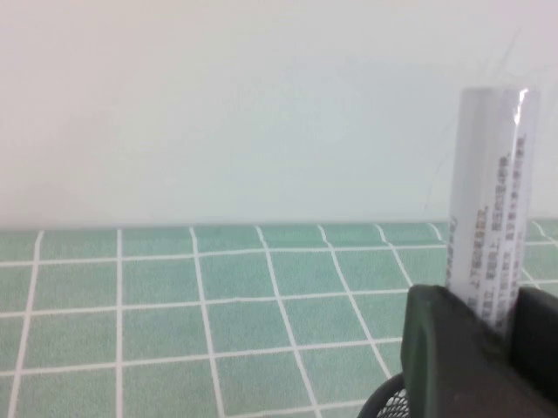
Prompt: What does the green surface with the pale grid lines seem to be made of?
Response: Tiles with pale grout

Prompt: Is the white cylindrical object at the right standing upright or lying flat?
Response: It is roughly upright, with a slight tilt.

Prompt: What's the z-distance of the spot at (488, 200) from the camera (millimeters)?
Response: 105 millimeters

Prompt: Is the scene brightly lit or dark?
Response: Bright

